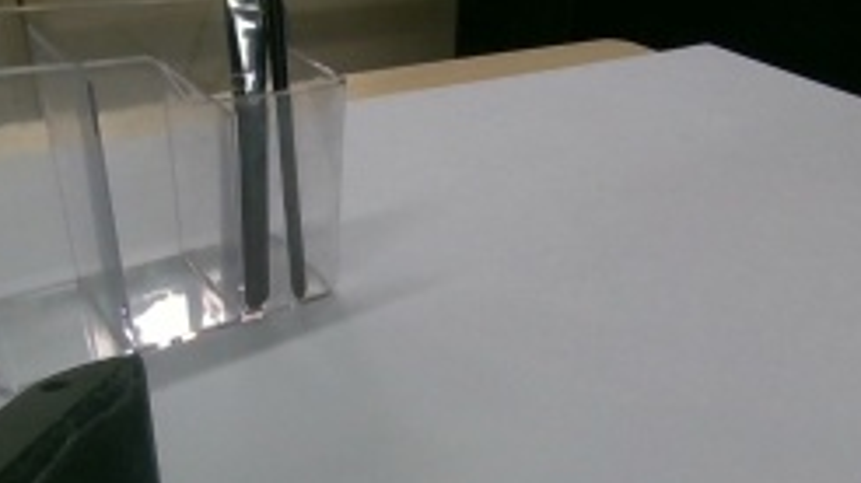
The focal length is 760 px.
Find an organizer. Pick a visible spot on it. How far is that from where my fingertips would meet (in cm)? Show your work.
Where the fingertips would meet: pixel (503, 382), depth ≈ 11.4 cm
Organizer: pixel (68, 103), depth ≈ 20.3 cm
Forward = object depth − fingertip depth = 20.3 − 11.4 = 8.9 cm
Right of the fingertips ≈ -10.9 cm
Down from the fingertips ≈ -6.9 cm
Total distance = √(forward² + right² + down²) = √(8.9² + (-10.9)² + (-6.9)²) = 15.7 cm
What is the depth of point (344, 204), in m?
0.367
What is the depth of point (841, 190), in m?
0.445
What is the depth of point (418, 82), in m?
0.595
